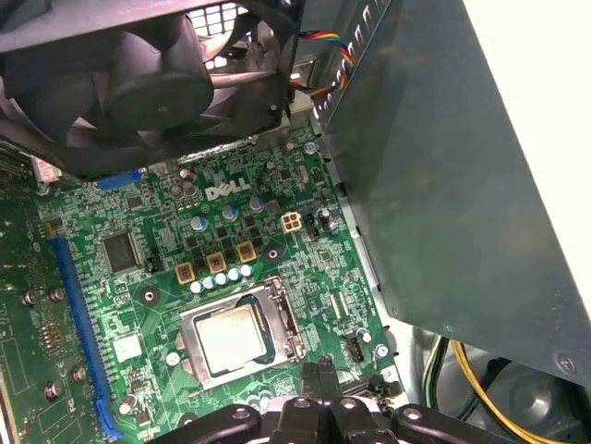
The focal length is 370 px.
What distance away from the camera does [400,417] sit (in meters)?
0.103

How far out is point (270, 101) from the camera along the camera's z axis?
156 millimetres

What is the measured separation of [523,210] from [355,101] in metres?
0.104

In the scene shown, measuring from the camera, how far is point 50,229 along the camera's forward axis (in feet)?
0.660

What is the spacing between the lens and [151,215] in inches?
8.50

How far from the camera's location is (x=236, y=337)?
0.207 m

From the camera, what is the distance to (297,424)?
3.83 inches

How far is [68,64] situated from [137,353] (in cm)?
15.9

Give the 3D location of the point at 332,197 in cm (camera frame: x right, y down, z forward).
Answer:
(2.3, -1.8, 23.0)

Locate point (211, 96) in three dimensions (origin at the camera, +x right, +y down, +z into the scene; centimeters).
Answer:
(-3.0, -4.7, 13.2)

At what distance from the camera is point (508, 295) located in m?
0.114

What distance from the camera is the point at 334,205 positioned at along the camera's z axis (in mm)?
229

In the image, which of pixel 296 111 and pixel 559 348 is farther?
pixel 296 111

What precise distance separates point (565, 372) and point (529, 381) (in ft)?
0.566

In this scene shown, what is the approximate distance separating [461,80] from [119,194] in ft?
0.621

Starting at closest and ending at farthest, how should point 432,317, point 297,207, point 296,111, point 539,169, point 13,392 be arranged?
1. point 539,169
2. point 13,392
3. point 432,317
4. point 296,111
5. point 297,207

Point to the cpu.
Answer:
(226, 338)

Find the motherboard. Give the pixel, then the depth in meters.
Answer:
[130,315], 0.207 meters
